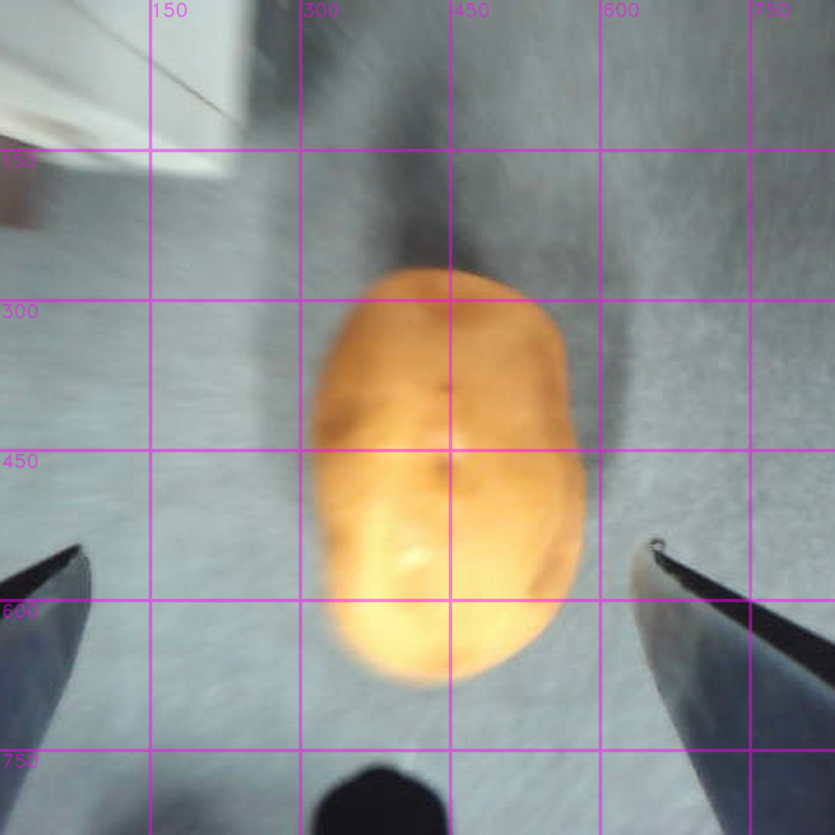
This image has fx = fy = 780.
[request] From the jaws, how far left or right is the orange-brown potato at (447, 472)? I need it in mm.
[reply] Right 15 millimetres.
